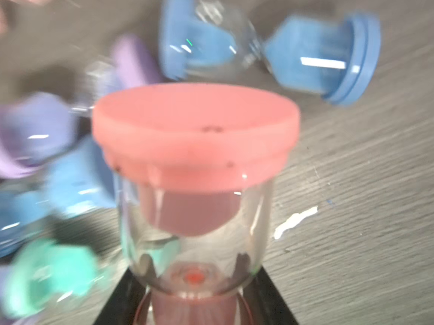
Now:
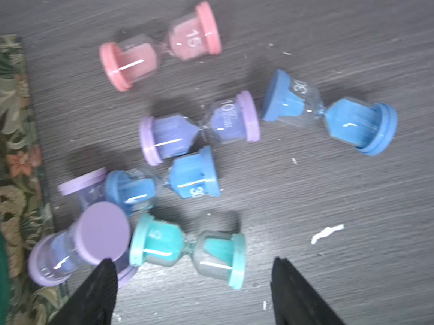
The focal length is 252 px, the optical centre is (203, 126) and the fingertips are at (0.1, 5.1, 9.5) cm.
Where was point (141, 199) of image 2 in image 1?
[18, 226]
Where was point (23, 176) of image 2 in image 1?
out of view
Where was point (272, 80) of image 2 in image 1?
[162, 11]
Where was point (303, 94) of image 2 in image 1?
[223, 25]
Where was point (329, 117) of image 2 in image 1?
[272, 54]
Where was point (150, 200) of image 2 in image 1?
[42, 220]
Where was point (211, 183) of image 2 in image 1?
[97, 194]
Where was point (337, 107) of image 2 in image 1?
[284, 35]
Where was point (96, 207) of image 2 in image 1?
out of view
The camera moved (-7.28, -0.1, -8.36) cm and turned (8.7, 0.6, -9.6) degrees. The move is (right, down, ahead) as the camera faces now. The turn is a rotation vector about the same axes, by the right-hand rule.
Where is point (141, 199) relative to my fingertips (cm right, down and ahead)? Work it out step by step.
Same point in image 1: (18, 226)
Lens distortion: small
Without the rotation = (18, 226) rotated by (-8.7, -0.6, 9.6) degrees = (-17, 238)
Disparity in x = -17 - 141 = -158 px
Pixels from centre = -17 - 203 = -220 px
Depth = (focal length * move right - pixels from centre * move ahead) / disparity = (252 * (-7.28) - (-220) * (-8.36)) / (-158) = (-1834.56 - 1839.2) / (-158) = -3673.76 / (-158) = 23.3 cm
Right of the camera ≈ -5.7 cm
Down from the camera ≈ 6.3 cm
Offset = (right, down, depth) - fingertips = (-5.7, 6.3, 23.3) - (0.1, 5.1, 9.5) = (-5.8, 1.2, 13.8) cm
Between the fingers? no
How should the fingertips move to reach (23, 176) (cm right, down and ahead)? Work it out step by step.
Same point in image 1: out of view, so can't triangulate
Estimated depth ≈ 25.7 cm
Right of the camera ≈ -18.4 cm
Down from the camera ≈ 4.8 cm
Offset = (right, down, depth) - fingertips = (-18.4, 4.8, 25.7) - (0.1, 5.1, 9.5) = (-18.5, -0.3, 16.2) cm
Between the fingers? no
